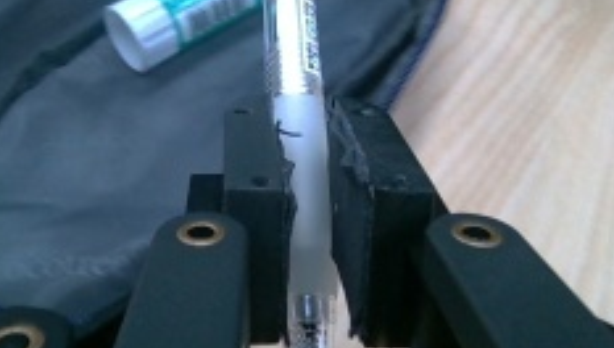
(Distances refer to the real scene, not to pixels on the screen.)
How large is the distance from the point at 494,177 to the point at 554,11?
100 mm

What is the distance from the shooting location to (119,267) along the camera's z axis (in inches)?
5.83

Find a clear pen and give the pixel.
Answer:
(291,46)

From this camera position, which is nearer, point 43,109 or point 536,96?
point 43,109

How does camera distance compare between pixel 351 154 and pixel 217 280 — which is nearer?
pixel 217 280

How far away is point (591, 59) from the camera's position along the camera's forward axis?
0.802 feet

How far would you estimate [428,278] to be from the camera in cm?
7.5

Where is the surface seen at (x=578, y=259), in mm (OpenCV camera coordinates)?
(85, 27, 193)

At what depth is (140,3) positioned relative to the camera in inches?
7.30

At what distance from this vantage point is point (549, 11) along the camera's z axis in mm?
258

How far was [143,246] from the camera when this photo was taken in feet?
0.508

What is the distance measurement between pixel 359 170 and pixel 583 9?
22.0 centimetres

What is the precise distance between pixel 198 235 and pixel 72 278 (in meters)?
0.086

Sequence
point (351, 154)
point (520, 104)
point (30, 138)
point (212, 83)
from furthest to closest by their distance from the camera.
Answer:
1. point (520, 104)
2. point (212, 83)
3. point (30, 138)
4. point (351, 154)

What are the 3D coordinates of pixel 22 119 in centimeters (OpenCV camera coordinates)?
(-9.6, -1.8, 18.2)

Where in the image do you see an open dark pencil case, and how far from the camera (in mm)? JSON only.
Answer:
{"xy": [14, 138], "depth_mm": 178}

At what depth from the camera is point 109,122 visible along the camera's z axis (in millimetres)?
186

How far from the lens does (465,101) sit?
22.2 cm

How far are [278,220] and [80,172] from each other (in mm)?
115
